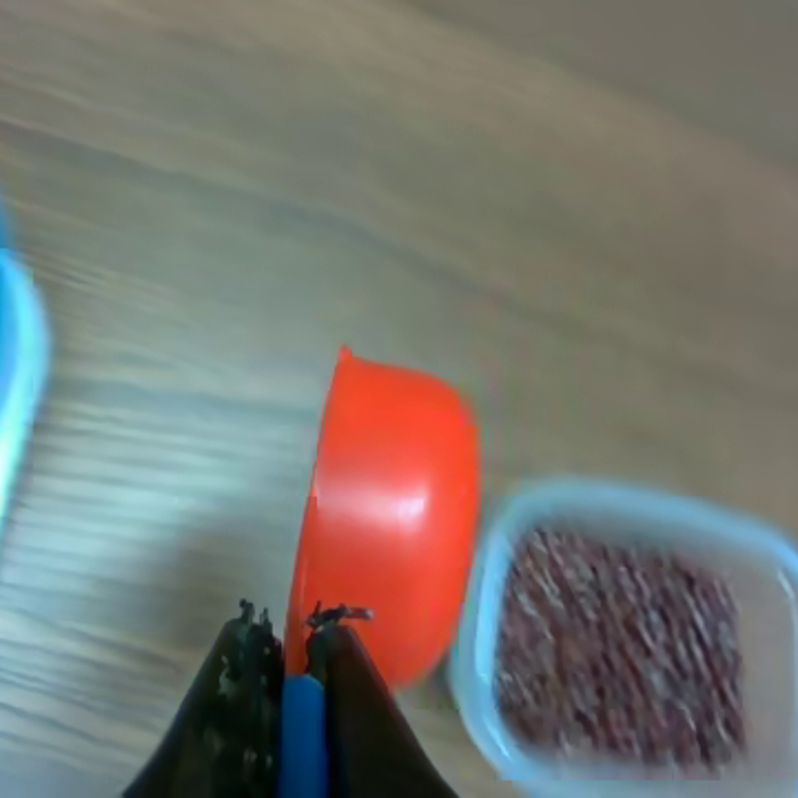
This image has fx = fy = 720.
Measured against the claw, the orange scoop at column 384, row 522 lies right.
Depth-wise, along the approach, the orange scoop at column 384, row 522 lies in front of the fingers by 2.4 centimetres.
